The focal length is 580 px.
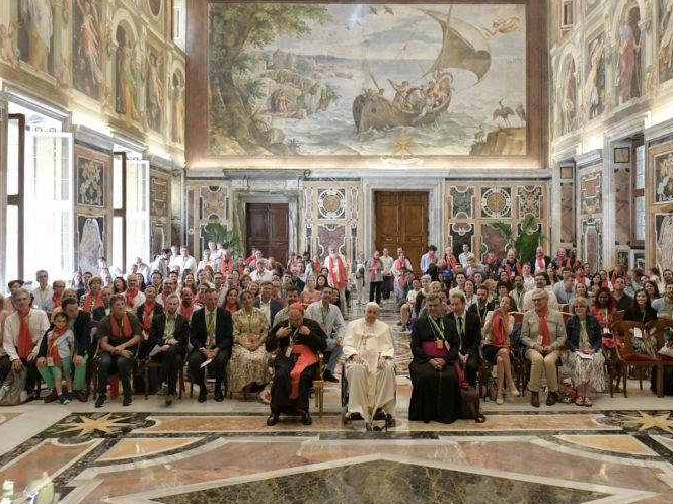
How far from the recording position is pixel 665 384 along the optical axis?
6.78 meters

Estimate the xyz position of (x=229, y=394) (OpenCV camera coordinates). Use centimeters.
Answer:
(-126, 169, 713)

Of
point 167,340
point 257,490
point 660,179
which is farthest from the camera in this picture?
point 660,179

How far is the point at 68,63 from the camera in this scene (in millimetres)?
11579

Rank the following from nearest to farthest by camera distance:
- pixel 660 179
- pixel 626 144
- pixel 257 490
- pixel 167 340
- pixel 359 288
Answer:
pixel 257 490, pixel 167 340, pixel 660 179, pixel 626 144, pixel 359 288

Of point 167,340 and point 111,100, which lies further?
point 111,100

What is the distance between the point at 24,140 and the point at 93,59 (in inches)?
149

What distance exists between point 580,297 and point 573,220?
12.0 meters

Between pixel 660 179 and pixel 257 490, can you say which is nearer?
pixel 257 490

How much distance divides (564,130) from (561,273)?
712 centimetres

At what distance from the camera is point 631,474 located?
14.7 ft

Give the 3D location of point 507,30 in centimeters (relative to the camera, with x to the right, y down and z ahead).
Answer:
(567, -735, 1883)

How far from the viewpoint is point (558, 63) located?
17.7 metres

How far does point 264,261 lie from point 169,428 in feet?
28.3

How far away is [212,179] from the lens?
63.5 feet

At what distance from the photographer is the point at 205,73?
1936cm

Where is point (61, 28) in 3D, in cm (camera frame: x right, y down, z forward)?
(-523, -427, 1131)

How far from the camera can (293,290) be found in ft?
31.4

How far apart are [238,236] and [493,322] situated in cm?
1368

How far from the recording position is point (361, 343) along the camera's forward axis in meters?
6.31

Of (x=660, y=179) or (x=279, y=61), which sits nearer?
(x=660, y=179)

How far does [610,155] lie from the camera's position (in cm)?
1376

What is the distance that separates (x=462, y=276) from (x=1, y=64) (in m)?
9.28
